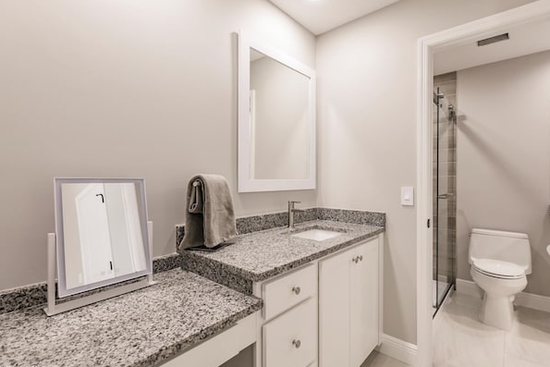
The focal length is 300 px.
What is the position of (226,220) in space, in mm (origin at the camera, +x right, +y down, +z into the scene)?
(-242, 186, 1523)

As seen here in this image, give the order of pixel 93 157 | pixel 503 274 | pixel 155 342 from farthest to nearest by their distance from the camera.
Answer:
pixel 503 274
pixel 93 157
pixel 155 342

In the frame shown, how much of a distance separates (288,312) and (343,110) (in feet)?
4.97

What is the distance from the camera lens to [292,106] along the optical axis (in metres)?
2.16

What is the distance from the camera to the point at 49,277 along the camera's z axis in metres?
1.00

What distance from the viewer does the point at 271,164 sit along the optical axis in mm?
1997

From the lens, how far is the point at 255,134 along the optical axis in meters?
1.87

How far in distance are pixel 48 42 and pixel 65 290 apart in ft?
2.93

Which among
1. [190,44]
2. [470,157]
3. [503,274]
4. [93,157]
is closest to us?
[93,157]

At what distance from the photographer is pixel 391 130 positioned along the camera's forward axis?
1.98 metres

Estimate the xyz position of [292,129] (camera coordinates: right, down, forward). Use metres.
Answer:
(0.13, -0.39, 2.16)

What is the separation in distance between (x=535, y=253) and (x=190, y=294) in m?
2.97

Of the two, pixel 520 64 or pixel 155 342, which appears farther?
pixel 520 64

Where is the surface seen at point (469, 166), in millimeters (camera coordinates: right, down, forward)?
(1887, -162, 2892)

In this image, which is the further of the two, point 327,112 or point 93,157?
point 327,112

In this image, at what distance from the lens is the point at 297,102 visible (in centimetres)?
220

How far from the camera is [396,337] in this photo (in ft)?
6.48

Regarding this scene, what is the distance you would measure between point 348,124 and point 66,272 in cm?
185

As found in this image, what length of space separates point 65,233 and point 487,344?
8.66ft

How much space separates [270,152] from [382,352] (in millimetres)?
1546

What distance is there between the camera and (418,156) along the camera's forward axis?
1.86 metres

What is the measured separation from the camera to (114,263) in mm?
1163

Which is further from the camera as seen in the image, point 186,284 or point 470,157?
point 470,157
